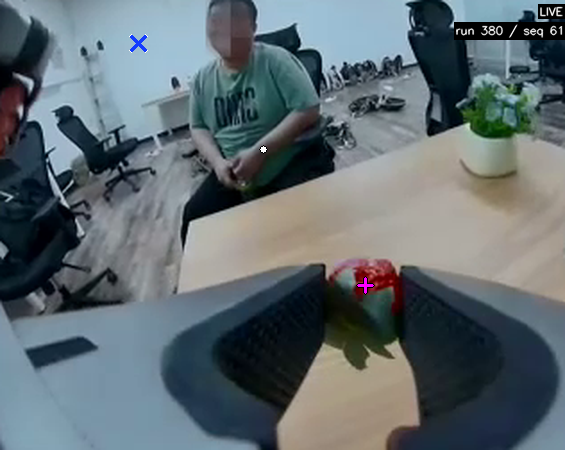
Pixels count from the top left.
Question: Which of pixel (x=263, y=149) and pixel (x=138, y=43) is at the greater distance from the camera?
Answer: pixel (x=138, y=43)

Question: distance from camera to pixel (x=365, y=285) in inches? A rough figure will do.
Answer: approx. 4 inches

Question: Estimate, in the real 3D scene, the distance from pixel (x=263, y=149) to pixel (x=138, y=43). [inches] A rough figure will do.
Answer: approx. 186 inches

